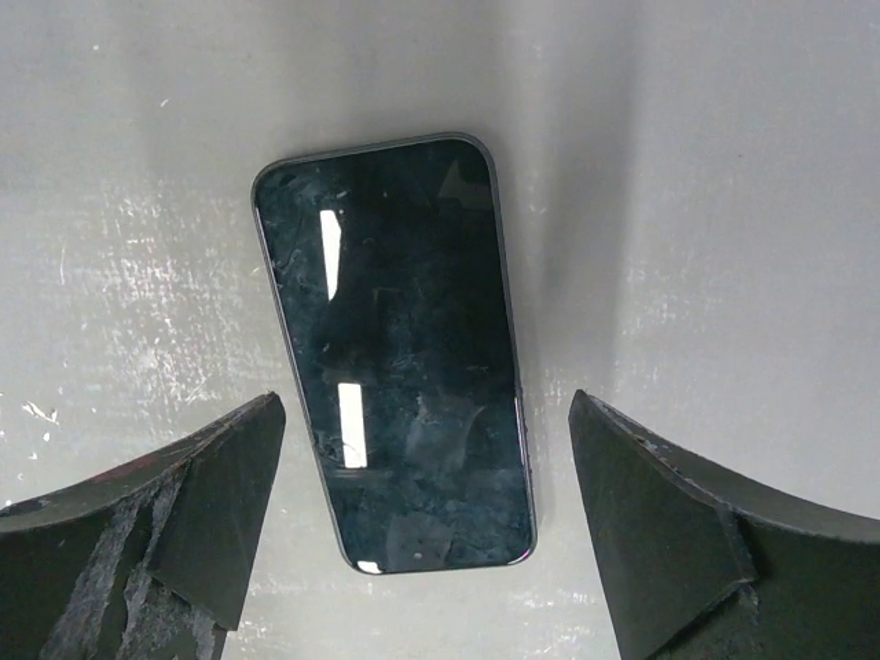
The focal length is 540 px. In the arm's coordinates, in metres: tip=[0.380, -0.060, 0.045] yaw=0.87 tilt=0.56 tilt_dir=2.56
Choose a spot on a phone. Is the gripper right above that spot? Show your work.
Phone: pixel (382, 248)
Where the gripper would land: (433, 374)
Offset right in the picture ≈ -0.015 m
Offset up in the picture ≈ 0.040 m
Picture right, in the arm's axes = (cos(yaw), sin(yaw)) = (cos(0.87), sin(0.87)) = (0.645, 0.764)
Picture up, in the arm's axes = (-sin(yaw), cos(yaw)) = (-0.764, 0.645)
Move = offset right × picture right + offset up × picture up = -0.015 × (0.645, 0.764) + 0.040 × (-0.764, 0.645) = (-0.040, 0.014) m
Goal = tip + move = (0.380, -0.060) + (-0.040, 0.014) = (0.340, -0.046) m
Length of the move = √((-0.040)² + 0.014²) = 0.042 m
Lined up (within 0.02 m)? 0.042 ≥ 0.02, so no
